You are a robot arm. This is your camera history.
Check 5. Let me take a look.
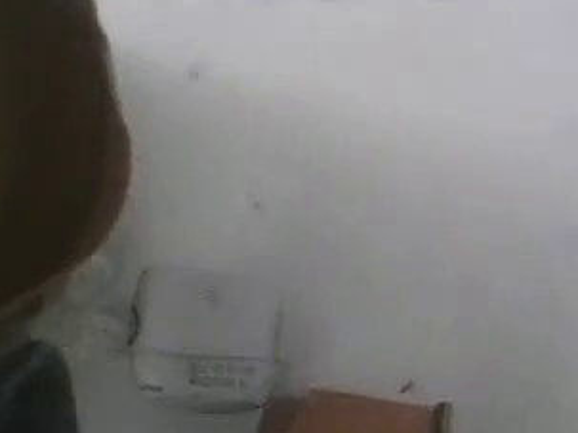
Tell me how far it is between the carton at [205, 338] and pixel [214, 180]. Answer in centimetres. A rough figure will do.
13
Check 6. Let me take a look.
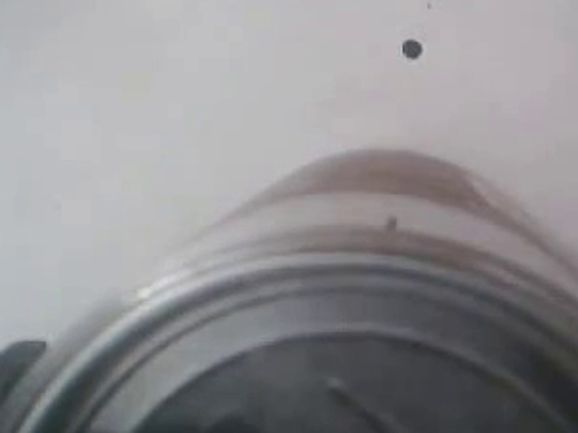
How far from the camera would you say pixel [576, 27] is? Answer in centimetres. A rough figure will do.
19
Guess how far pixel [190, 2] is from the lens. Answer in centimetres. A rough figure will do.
21
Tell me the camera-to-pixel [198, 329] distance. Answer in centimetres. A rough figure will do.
9
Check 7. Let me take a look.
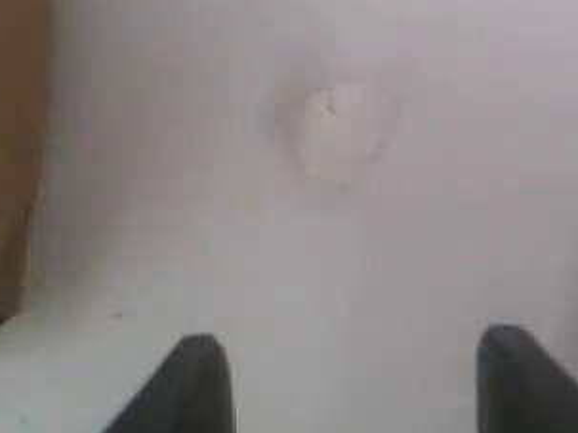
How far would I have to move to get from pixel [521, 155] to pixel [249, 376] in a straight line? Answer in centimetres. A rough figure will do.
8
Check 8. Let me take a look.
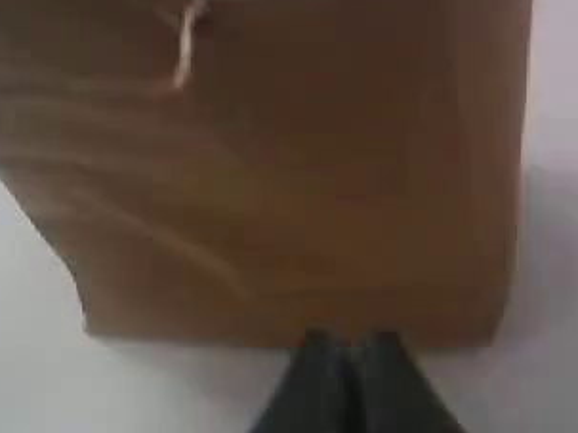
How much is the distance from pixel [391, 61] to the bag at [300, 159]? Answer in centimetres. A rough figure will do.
6
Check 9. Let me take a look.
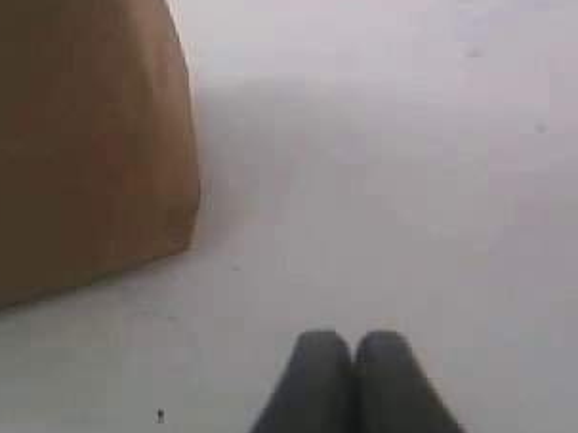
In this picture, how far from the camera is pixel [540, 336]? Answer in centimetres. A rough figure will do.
32
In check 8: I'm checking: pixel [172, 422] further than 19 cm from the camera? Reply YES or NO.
YES.
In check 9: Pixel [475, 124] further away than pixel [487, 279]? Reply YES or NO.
YES.
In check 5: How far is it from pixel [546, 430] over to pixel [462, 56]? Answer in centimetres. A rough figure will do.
18
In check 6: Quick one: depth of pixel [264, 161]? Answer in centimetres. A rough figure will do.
21
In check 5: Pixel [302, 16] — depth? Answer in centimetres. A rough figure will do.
45
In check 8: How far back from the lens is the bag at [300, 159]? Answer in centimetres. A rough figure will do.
30
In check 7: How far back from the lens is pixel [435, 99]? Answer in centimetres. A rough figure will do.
22
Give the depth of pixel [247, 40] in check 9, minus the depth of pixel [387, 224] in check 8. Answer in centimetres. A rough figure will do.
17
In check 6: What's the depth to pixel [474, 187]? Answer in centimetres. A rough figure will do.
20
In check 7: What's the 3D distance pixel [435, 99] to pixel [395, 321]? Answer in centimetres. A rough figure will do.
5
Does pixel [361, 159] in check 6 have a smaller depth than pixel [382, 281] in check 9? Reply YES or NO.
YES.
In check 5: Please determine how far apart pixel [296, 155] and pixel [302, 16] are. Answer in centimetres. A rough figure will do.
7
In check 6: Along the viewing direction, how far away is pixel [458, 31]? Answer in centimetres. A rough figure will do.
20
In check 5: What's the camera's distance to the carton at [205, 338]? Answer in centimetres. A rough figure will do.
31
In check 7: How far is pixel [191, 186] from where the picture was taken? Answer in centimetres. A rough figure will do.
22
